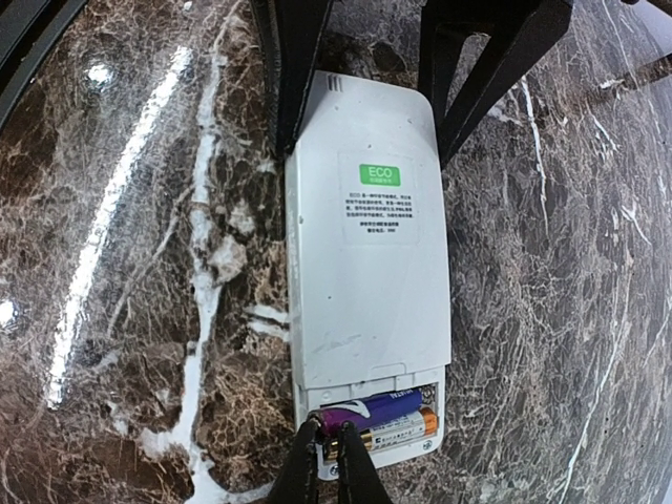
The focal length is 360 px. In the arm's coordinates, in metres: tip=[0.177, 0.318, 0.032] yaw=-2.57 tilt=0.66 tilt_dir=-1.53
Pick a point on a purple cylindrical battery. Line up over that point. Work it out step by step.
Purple cylindrical battery: at (370, 412)
Where the gripper would land: (303, 411)
Gap right in the picture ≈ 0.016 m
Gap up in the picture ≈ 0.004 m
Picture right, in the arm's axes = (cos(yaw), sin(yaw)) = (cos(-2.57), sin(-2.57)) = (-0.841, -0.541)
Picture up, in the arm's axes = (-sin(yaw), cos(yaw)) = (0.541, -0.841)
Move = gap right × picture right + gap up × picture up = 0.016 × (-0.841, -0.541) + 0.004 × (0.541, -0.841) = (-0.011, -0.012) m
Target = tip + move = (0.177, 0.318) + (-0.011, -0.012) = (0.166, 0.306) m
Length of the move = √((-0.011)² + (-0.012)²) = 0.016 m
Lined up before the move (within 0.02 m)? 0.016 < 0.02, so yes
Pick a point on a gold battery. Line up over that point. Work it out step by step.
Gold battery: at (414, 425)
Where the gripper would land: (303, 411)
Gap right in the picture ≈ 0.035 m
Gap up in the picture ≈ -0.006 m
Picture right, in the arm's axes = (cos(yaw), sin(yaw)) = (cos(-2.57), sin(-2.57)) = (-0.841, -0.541)
Picture up, in the arm's axes = (-sin(yaw), cos(yaw)) = (0.541, -0.841)
Move = gap right × picture right + gap up × picture up = 0.035 × (-0.841, -0.541) + (-0.006) × (0.541, -0.841) = (-0.033, -0.014) m
Target = tip + move = (0.177, 0.318) + (-0.033, -0.014) = (0.144, 0.304) m
Length of the move = √((-0.033)² + (-0.014)²) = 0.036 m
Lined up before the move (within 0.02 m)? 0.036 ≥ 0.02, so no
